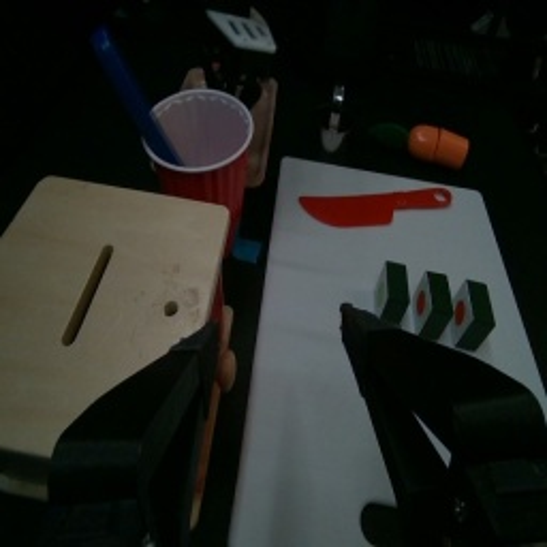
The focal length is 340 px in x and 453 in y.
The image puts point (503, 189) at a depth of 456 mm.
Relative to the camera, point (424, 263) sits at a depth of 375 mm.
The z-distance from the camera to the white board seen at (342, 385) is 300 mm.
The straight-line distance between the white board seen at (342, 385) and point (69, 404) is 213 mm.
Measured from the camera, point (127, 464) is 69 mm away.
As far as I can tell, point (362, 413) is 288 mm from the camera.
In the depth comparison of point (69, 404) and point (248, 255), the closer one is point (69, 404).
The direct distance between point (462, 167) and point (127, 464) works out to 522 mm.
